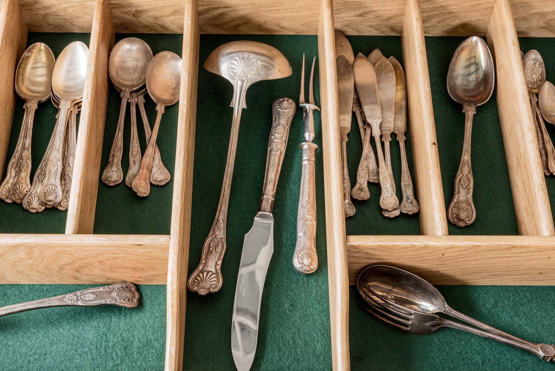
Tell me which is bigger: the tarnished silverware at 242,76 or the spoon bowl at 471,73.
the tarnished silverware
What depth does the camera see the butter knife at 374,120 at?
67.4 cm
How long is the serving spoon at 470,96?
22.3 cm
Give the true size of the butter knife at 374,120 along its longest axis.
18.4 cm
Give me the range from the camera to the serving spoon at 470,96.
69.3 cm
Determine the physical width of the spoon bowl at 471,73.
5.4 cm
